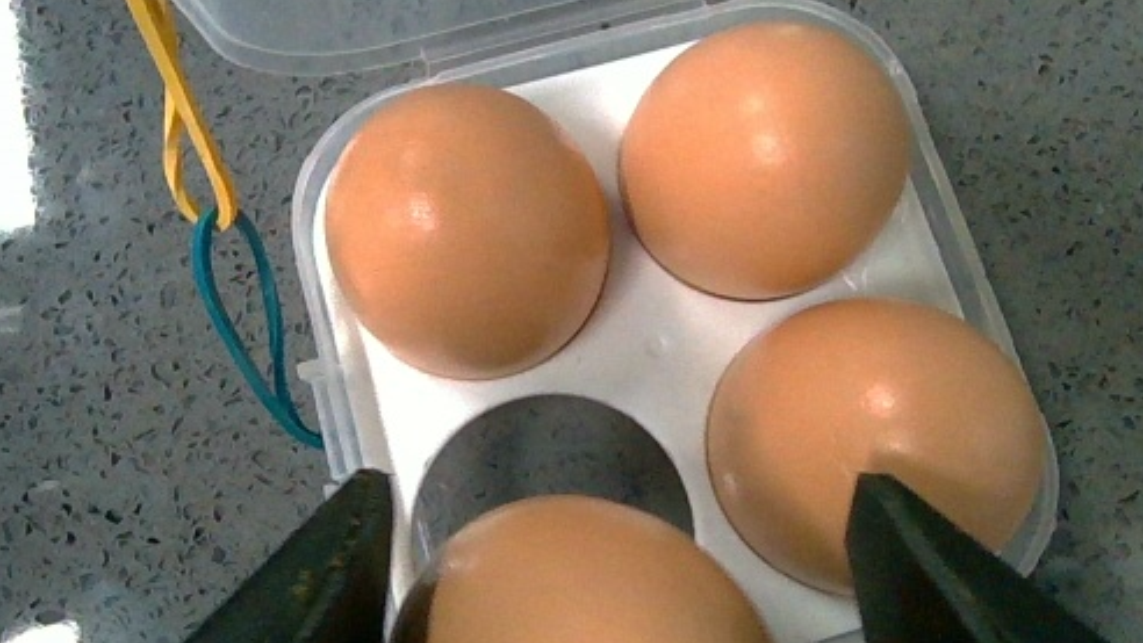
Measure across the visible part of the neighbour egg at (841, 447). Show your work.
Real size ~ 4.4 cm
Edges: (711, 486), (1030, 392)
Apparent size = sqrt((1030 - 711)**2 + (486 - 392)**2) = 333 px
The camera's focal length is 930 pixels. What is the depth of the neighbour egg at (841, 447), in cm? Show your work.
Distance from the camera = focal length * real size / apparent size = 930 * 4.4 / 333 = 12.3 cm
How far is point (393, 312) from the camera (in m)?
0.125
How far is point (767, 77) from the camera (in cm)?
12.4
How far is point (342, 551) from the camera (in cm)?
8.4
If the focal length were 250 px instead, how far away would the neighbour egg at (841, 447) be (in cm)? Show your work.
Distance from the camera = focal length * real size / apparent size = 250 * 4.4 / 333 = 3.3 cm
